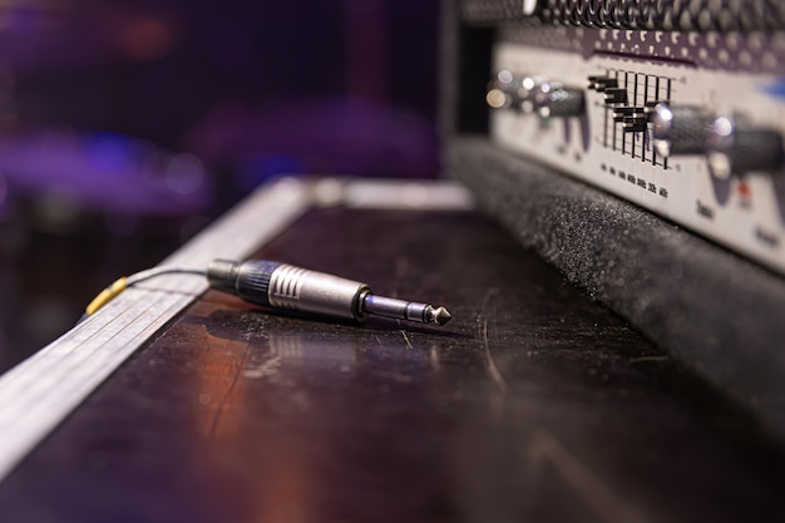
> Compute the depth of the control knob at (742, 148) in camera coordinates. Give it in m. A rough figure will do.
0.36
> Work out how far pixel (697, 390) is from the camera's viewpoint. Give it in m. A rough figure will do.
0.40
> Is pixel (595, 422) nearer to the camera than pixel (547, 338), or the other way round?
pixel (595, 422)
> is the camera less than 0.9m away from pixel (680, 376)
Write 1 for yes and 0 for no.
1
